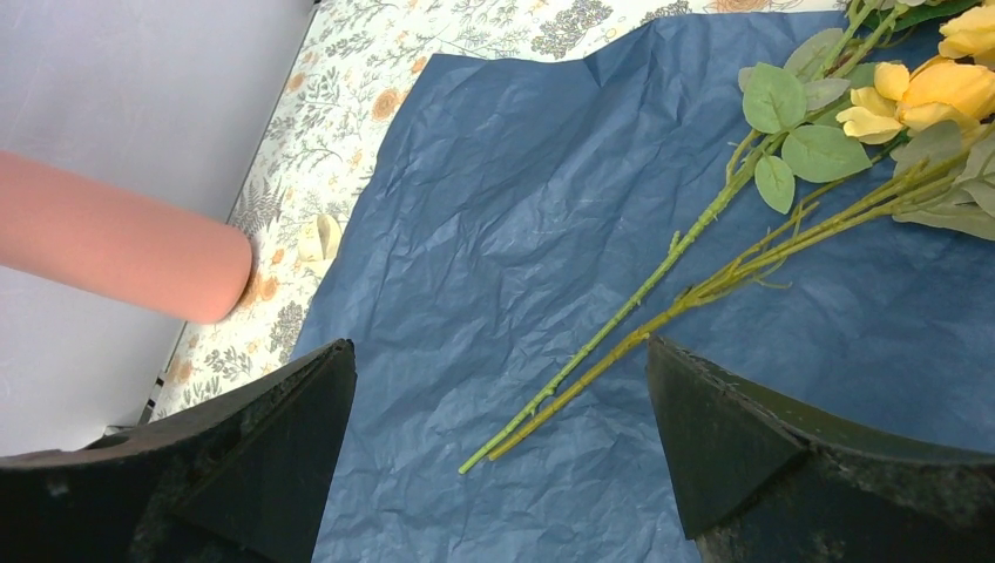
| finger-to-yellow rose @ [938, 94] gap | 24.4 cm |
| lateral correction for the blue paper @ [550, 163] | right |
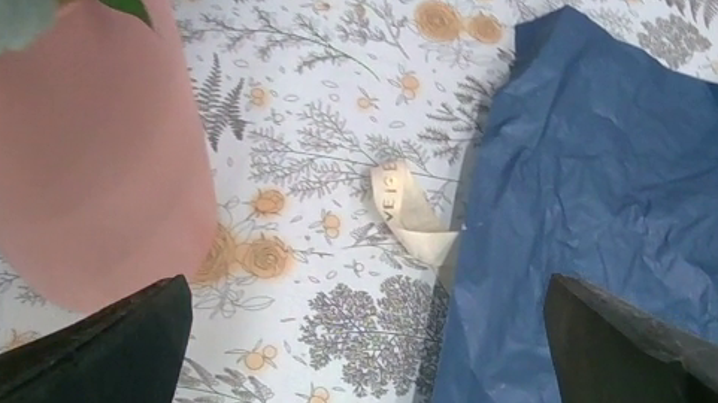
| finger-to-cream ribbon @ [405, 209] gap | 30.8 cm |
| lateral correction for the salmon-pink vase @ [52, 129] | left |
